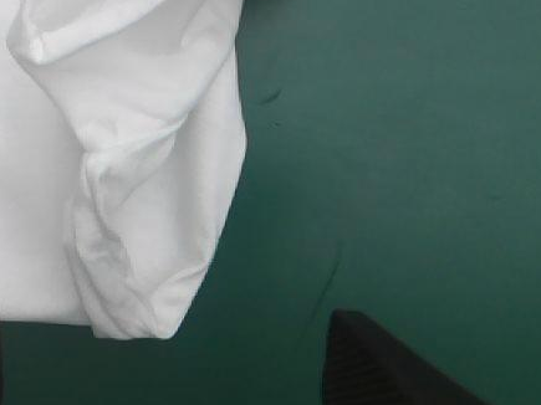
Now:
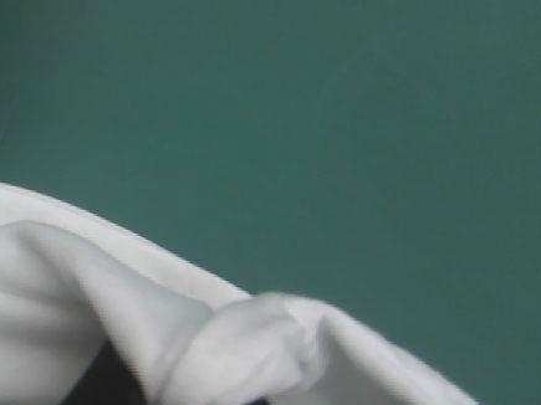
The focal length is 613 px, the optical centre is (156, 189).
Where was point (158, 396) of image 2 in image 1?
moved
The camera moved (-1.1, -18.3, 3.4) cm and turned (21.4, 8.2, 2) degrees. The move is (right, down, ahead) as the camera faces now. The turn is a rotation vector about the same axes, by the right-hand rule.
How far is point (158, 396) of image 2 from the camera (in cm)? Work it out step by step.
Same point in image 1: it moved, so can't triangulate
Depth by eye ≈ 9.0 cm
